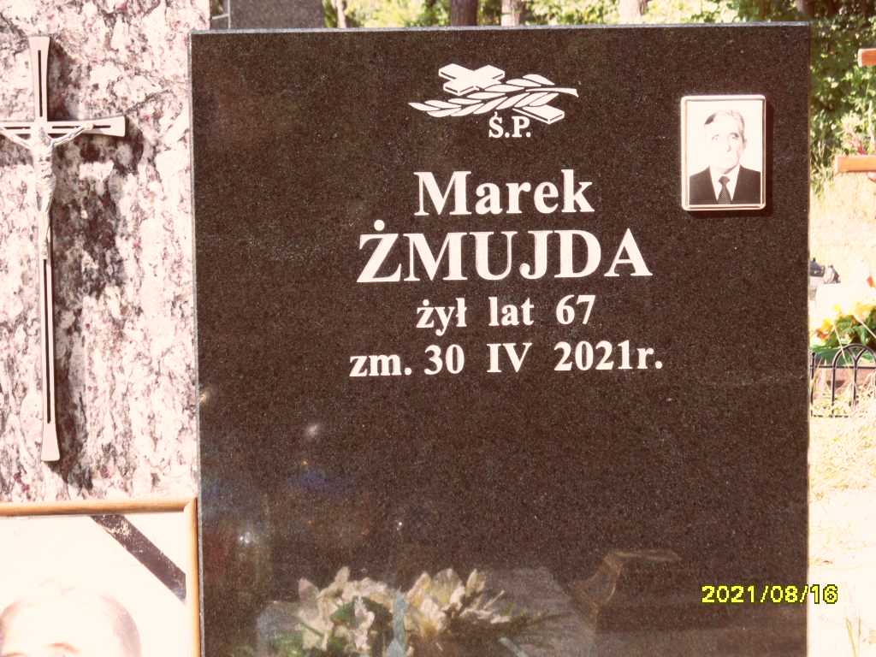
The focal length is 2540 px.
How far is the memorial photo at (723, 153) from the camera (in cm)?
269.9
